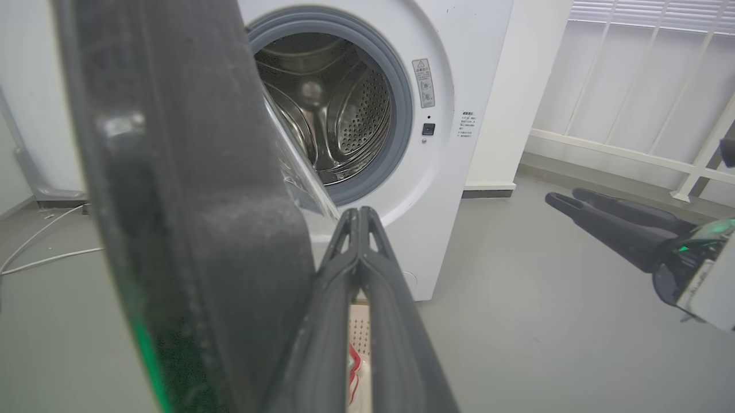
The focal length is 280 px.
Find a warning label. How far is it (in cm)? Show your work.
Position in the image: (422, 69)
Edge pixels: (420, 60), (429, 107)
Size in pixels = √((429 - 420)² + (107 - 60)²) = 48 px
Real size ≈ 8.0 cm
Distance = focal length · real size / size in pixels = 280 · 8.0 / 48 = 46.7 cm
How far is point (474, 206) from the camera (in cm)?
123.6
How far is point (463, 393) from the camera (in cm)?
56.6
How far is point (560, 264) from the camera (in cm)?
93.4
